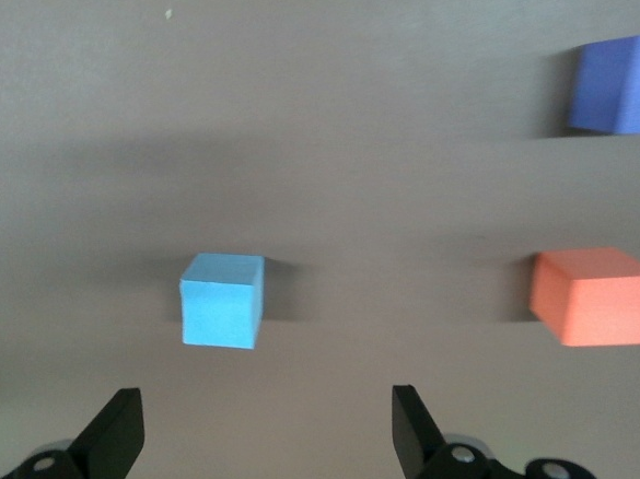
purple block (x, y)	(607, 86)
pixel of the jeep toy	Can't see any jeep toy
